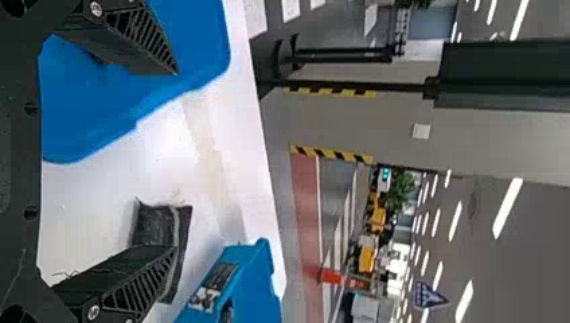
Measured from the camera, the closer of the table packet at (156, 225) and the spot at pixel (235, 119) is the table packet at (156, 225).
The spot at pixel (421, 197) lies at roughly 10.01 m from the camera.
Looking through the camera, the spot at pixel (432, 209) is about 8.87 m away.
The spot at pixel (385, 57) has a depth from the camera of 2.17 m.
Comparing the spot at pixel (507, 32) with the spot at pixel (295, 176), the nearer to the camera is the spot at pixel (295, 176).
